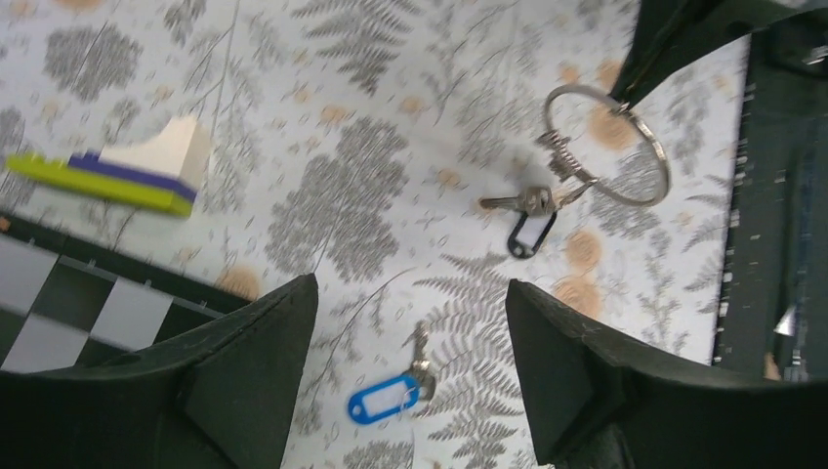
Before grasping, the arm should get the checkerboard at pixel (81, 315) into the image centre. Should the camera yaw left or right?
left

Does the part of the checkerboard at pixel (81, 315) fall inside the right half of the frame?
no

